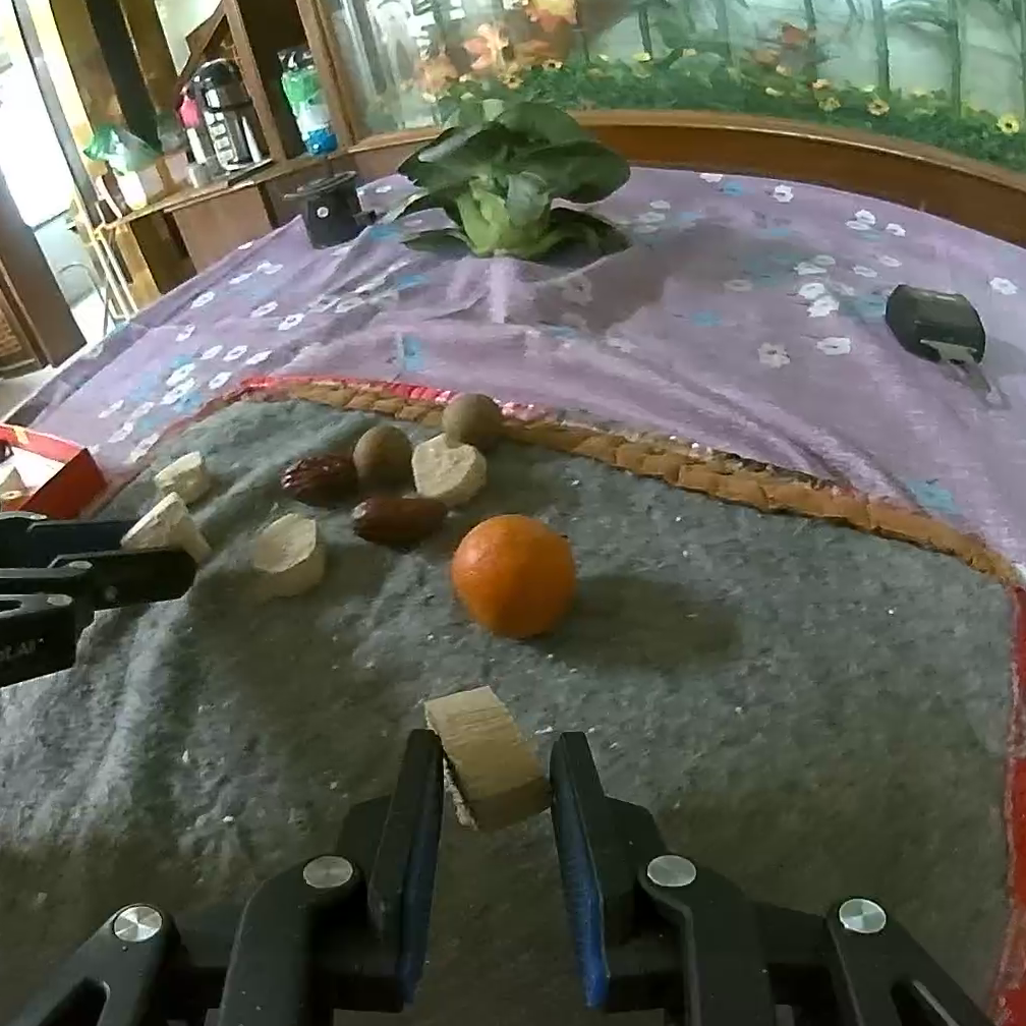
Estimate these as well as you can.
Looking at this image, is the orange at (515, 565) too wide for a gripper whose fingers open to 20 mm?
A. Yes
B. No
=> A.
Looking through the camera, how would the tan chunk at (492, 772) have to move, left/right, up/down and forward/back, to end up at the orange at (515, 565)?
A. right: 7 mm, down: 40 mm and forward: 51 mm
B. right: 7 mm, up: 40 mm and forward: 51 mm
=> B.
